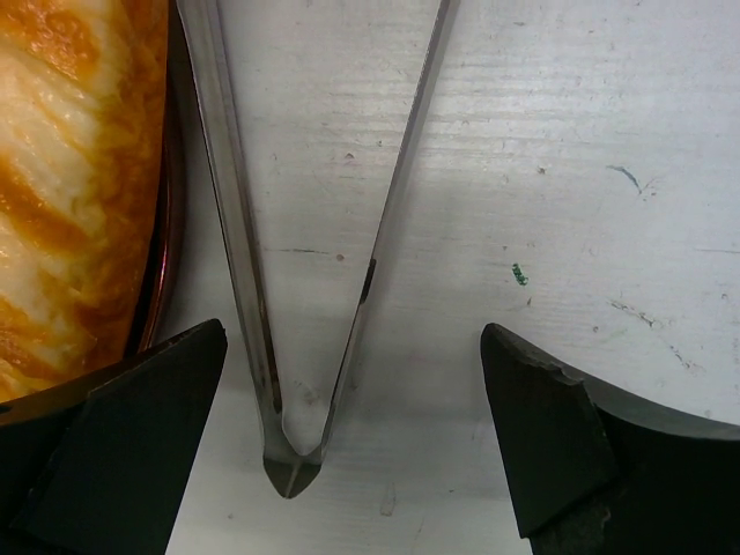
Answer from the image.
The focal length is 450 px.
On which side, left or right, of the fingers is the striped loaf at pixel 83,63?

left

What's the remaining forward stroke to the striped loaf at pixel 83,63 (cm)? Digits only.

0.8

